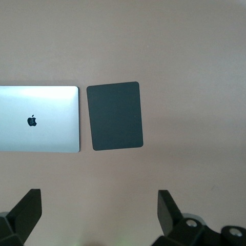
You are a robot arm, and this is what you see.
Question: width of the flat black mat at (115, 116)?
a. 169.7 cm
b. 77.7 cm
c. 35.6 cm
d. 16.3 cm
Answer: d.

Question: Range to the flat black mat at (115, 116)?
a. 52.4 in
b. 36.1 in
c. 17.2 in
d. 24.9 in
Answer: d.

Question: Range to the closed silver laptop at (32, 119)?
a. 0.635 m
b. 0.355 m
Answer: a.

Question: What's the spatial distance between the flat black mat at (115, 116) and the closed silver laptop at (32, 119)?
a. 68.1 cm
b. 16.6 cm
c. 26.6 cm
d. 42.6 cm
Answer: c.

